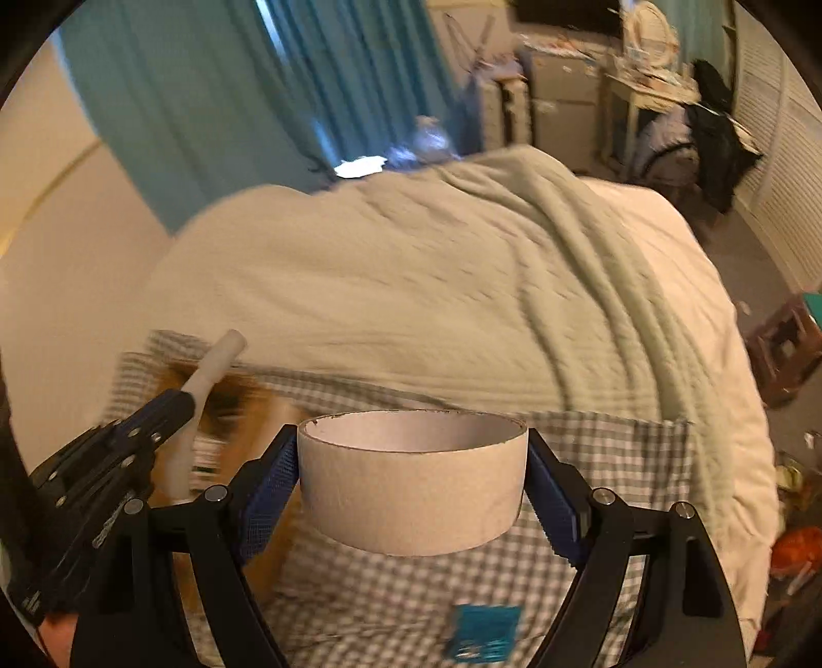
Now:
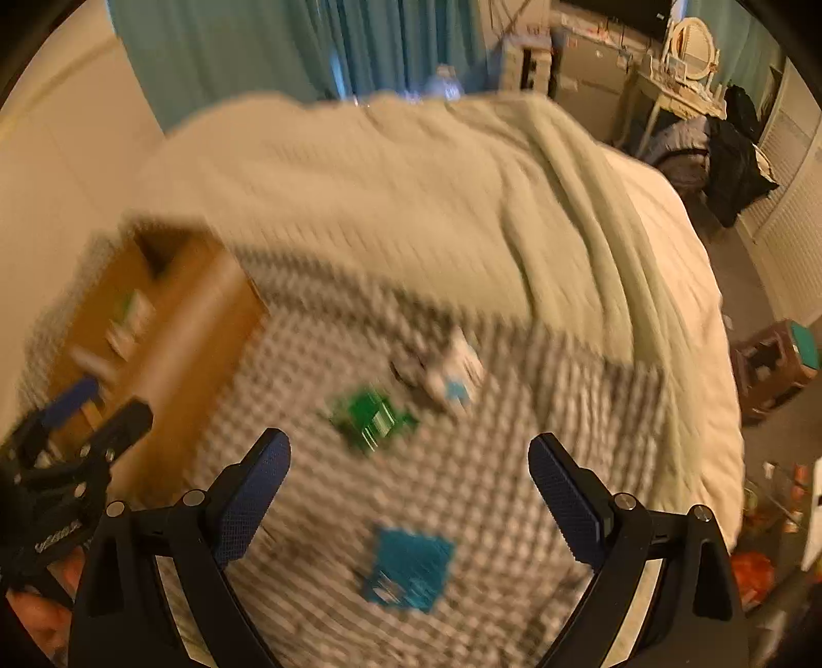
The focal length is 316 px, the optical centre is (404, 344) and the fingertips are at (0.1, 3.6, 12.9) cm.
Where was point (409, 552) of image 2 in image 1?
[483, 620]
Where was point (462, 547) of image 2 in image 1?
[528, 608]
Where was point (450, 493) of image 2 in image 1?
[512, 568]
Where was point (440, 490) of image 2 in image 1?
[503, 568]
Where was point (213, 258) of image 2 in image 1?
[269, 407]
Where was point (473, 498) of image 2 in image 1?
[532, 569]
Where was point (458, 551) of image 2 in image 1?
[525, 612]
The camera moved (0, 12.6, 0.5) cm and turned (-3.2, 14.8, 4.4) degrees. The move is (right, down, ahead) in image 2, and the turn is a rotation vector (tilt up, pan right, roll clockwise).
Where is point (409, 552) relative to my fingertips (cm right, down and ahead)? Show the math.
In image 1: (483, 620)
Lens distortion: too large to triangulate
Estimated depth ~ 22.5 cm
Right of the camera ~ 0.5 cm
Down from the camera ~ 17.7 cm
Offset = (right, down, depth) - fingertips = (0.5, 17.7, 22.5) - (0.1, 3.6, 12.9) = (0.4, 14.1, 9.6) cm
If I closed now, would that point be between the fingertips? no
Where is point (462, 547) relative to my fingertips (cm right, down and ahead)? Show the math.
In image 1: (528, 608)
Lens distortion: too large to triangulate
Estimated depth ~ 22.6 cm
Right of the camera ~ 4.9 cm
Down from the camera ~ 17.4 cm
Offset = (right, down, depth) - fingertips = (4.9, 17.4, 22.6) - (0.1, 3.6, 12.9) = (4.8, 13.8, 9.7) cm
If I closed now, would that point be between the fingertips? no
